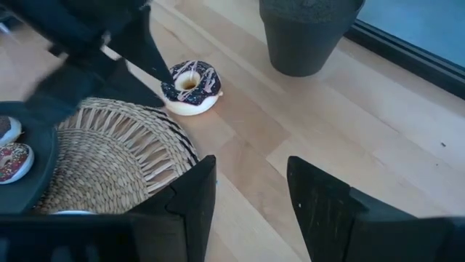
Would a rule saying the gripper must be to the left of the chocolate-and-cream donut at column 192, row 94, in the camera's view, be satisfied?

no

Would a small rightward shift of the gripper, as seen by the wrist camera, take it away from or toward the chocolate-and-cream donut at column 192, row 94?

away from

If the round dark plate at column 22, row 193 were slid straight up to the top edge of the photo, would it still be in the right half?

no

